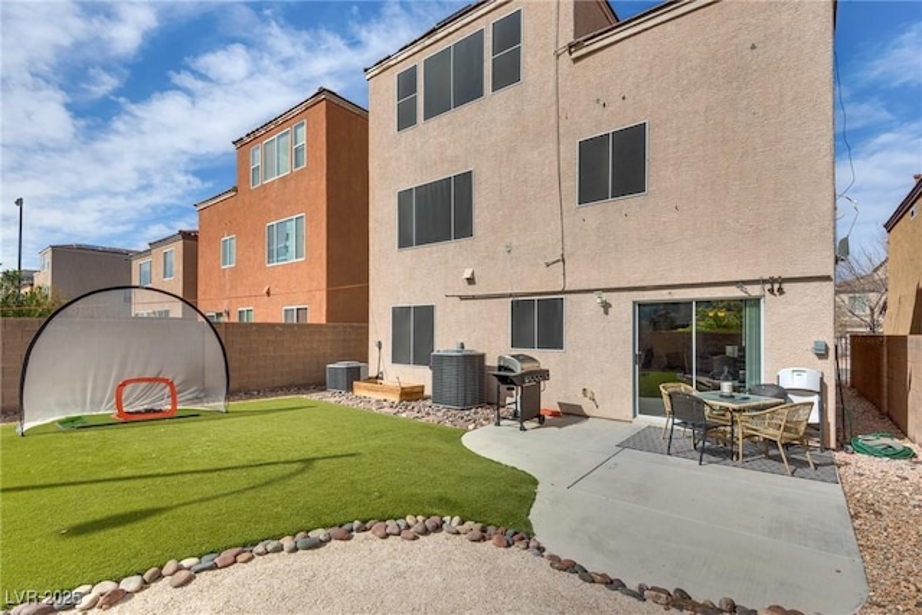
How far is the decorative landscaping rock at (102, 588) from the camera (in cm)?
302.9
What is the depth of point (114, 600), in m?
2.924
